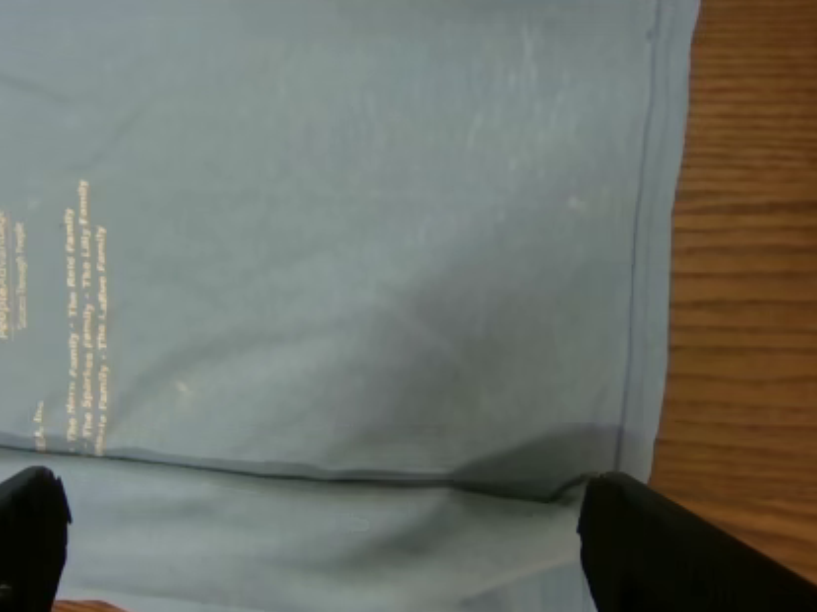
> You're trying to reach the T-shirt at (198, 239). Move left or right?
left
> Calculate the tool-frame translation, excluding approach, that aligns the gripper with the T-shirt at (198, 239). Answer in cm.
left 5.9 cm; down 4.1 cm
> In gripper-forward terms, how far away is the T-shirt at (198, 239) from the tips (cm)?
20.7 cm
